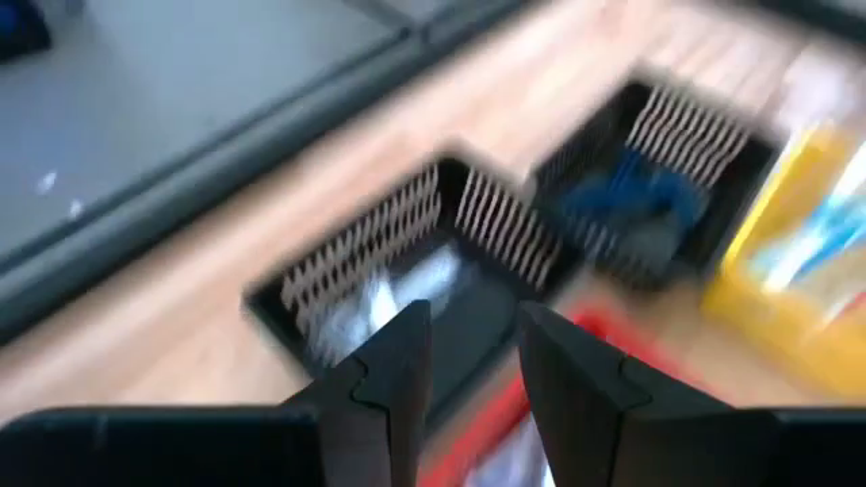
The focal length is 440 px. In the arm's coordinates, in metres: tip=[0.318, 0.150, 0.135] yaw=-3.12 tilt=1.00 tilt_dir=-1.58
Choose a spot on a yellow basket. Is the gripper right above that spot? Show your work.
Yellow basket: at (777, 318)
Where the gripper would land: (450, 431)
Gap right in the image: about 0.180 m
Gap up in the image: about 0.063 m
Image right, in the arm's axes = (cos(yaw), sin(yaw)) = (cos(-3.12), sin(-3.12)) = (-1.000, -0.022)
Image up, in the arm's axes = (-sin(yaw), cos(yaw)) = (0.022, -1.000)
Move = gap right * image right + gap up * image up = 0.180 * (-1.000, -0.022) + 0.063 * (0.022, -1.000) = (-0.179, -0.067) m
Target = tip + move = (0.318, 0.150) + (-0.179, -0.067) = (0.139, 0.083) m
Length of the move = sqrt((-0.179)^2 + (-0.067)^2) = 0.191 m
Lined up (within 0.02 m)? 0.191 >= 0.02, so no
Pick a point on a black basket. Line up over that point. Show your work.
Black basket: at (693, 142)
Where the gripper would land: (450, 431)
Gap right in the image: about 0.189 m
Gap up in the image: about 0.213 m
Image right, in the arm's axes = (cos(yaw), sin(yaw)) = (cos(-3.12), sin(-3.12)) = (-1.000, -0.022)
Image up, in the arm's axes = (-sin(yaw), cos(yaw)) = (0.022, -1.000)
Move = gap right * image right + gap up * image up = 0.189 * (-1.000, -0.022) + 0.213 * (0.022, -1.000) = (-0.184, -0.217) m
Target = tip + move = (0.318, 0.150) + (-0.184, -0.217) = (0.134, -0.067) m
Length of the move = sqrt((-0.184)^2 + (-0.217)^2) = 0.285 m
Already lined up (within 0.02 m)? 0.285 >= 0.02, so no
